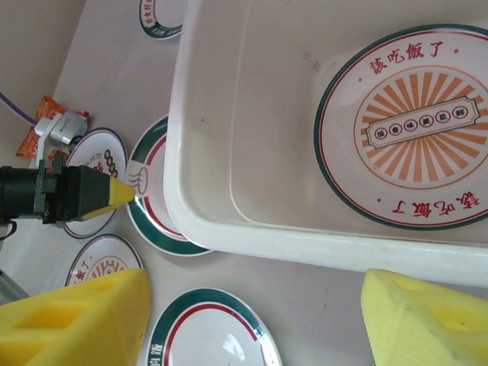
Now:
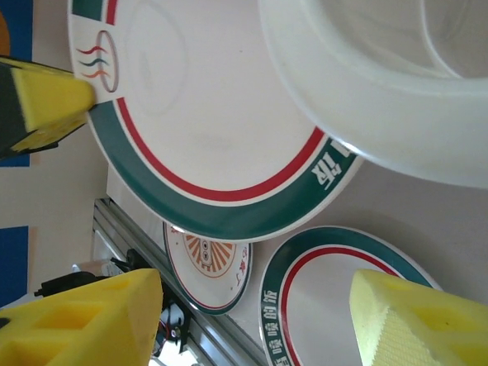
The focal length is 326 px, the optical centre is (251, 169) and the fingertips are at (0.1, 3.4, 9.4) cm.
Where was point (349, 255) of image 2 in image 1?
[220, 309]
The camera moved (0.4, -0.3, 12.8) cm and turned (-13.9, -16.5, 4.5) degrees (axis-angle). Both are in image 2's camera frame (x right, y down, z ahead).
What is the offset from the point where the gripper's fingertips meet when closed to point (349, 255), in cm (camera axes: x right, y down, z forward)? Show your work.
Same point in image 1: (220, 309)
Lens distortion: small
With the camera's turn undone = (220, 309) rotated by (13.9, 16.5, -4.5) degrees = (322, 222)
Shift in y = 222 − 255 = -33 px
Pixels from centre = 222 − 169 = 53 px
Depth = (focal length × move down − pixels from centre × move ahead) ÷ shift = (326 × (-0.3) − 53 × 12.8) ÷ (-33) = (-97.8 − 678.4) ÷ (-33) = -776.2 ÷ (-33) = 23.5 cm
Right of the camera = (x − centre x) × depth ÷ focal length = (349 − 251) × 23.5 ÷ 326 = 7.1 cm
Down from the camera = (y − centre y) × depth ÷ focal length = (255 − 169) × 23.5 ÷ 326 = 6.2 cm
Offset = (right, down, depth) − fingertips = (7.1, 6.2, 23.5) − (0.1, 3.4, 9.4) = (7.0, 2.8, 14.1) cm
If I closed now, would that point be between the fingertips? no
